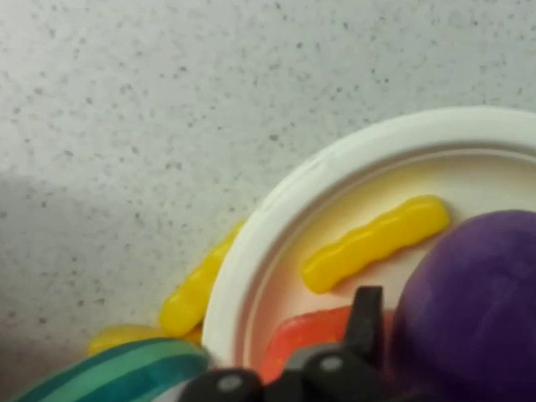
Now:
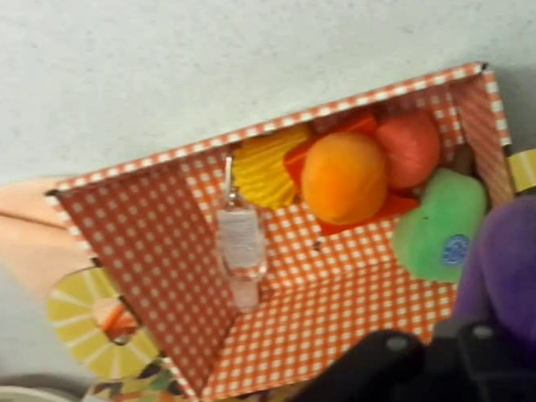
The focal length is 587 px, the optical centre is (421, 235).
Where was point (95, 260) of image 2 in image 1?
out of view
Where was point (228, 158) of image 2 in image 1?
out of view
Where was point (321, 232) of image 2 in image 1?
out of view
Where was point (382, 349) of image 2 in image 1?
on the gripper
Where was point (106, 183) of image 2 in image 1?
out of view
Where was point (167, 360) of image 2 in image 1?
out of view
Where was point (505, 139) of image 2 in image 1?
out of view
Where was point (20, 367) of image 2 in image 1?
out of view
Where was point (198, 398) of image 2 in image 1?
out of view
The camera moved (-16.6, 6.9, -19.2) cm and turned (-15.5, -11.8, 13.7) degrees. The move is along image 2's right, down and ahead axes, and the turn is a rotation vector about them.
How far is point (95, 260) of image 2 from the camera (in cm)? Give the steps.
Same point in image 1: out of view, so can't triangulate
Depth by eye: about 36.4 cm
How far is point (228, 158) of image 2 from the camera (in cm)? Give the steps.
Same point in image 1: out of view, so can't triangulate
Depth by eye: about 42.7 cm
